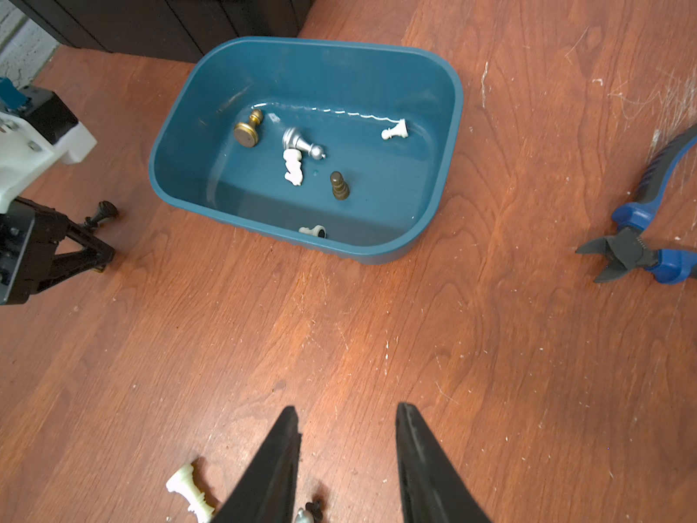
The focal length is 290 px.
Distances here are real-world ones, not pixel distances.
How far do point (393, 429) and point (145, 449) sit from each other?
209 millimetres

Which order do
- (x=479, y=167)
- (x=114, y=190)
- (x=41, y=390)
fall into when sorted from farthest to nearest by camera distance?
(x=114, y=190) → (x=41, y=390) → (x=479, y=167)

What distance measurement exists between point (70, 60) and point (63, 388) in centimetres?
44.8

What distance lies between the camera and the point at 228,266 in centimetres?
28.3

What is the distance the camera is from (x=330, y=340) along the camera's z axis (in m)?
0.24

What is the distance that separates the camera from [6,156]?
0.679 ft

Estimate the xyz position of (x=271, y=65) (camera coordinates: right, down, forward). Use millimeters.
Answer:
(-75, -178, 285)

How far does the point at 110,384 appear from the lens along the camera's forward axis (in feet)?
0.91

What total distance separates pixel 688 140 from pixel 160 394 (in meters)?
0.46

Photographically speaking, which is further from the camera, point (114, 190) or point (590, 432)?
point (114, 190)

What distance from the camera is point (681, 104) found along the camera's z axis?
237 millimetres

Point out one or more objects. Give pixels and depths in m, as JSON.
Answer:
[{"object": "teal storage box", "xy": [458, 103], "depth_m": 0.203}]

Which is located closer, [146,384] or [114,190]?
[146,384]

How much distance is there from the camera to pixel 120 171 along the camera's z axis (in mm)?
352

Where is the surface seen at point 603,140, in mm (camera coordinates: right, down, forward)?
(215, -95, 242)

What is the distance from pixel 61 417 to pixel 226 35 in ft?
1.25

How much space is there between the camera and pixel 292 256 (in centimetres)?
27.1

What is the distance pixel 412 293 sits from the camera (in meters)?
0.24
